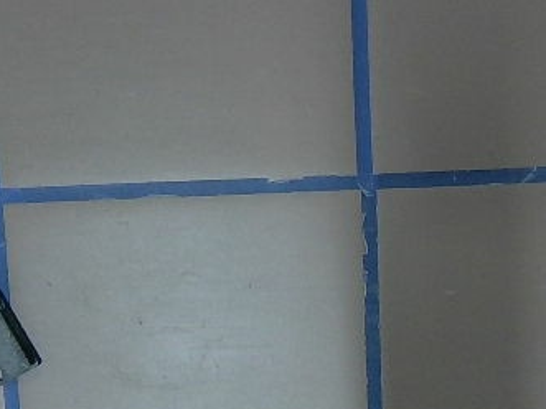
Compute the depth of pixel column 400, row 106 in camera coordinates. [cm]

48.0

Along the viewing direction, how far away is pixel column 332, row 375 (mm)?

504

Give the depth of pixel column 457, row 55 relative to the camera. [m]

0.473

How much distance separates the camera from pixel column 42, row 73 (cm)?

49.2

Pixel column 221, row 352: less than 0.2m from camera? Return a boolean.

false

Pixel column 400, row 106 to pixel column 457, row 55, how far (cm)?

4.7

